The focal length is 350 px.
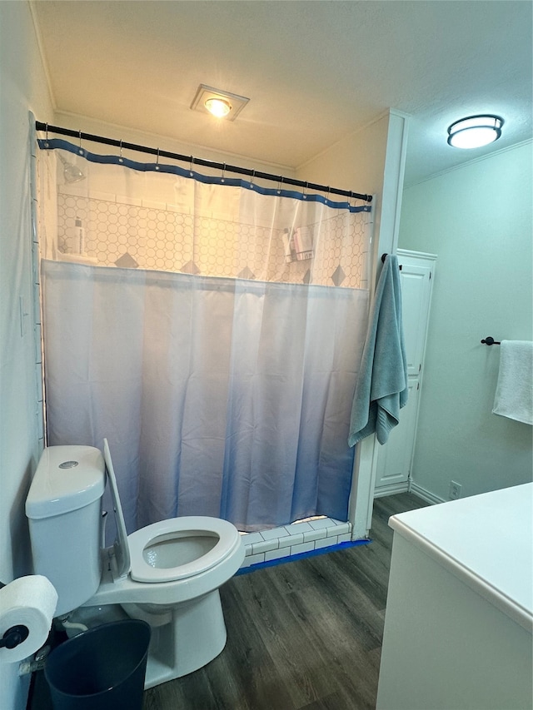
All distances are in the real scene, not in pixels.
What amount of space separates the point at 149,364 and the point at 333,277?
110cm

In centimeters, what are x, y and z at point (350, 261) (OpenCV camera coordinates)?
(47, -53, 199)

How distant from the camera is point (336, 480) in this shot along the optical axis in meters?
2.11

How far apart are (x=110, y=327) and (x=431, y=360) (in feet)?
7.23

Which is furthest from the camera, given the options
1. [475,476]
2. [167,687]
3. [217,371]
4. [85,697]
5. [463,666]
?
[475,476]

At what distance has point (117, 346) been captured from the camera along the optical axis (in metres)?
1.55

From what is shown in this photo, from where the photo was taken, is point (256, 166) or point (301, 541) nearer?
point (301, 541)

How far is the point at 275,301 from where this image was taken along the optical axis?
6.04ft

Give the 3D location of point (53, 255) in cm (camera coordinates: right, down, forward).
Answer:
(-85, -40, 140)

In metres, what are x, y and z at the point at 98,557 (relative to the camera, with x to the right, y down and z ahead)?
(-0.57, 0.68, 1.18)

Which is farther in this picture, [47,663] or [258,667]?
[258,667]

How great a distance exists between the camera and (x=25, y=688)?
3.83ft

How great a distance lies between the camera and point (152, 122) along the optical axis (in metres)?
2.04

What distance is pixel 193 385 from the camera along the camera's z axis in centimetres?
174

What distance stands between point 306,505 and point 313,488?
0.11m

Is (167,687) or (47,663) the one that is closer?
(47,663)

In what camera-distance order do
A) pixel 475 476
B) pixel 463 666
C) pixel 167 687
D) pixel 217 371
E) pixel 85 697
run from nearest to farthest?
1. pixel 463 666
2. pixel 85 697
3. pixel 167 687
4. pixel 217 371
5. pixel 475 476

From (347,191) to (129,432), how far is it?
168cm

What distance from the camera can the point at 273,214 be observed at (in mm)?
1799

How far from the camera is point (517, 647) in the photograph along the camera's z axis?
26.1 inches

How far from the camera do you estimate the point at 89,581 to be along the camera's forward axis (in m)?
1.14

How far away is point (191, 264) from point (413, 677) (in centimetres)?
163

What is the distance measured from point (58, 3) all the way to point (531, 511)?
2250 mm
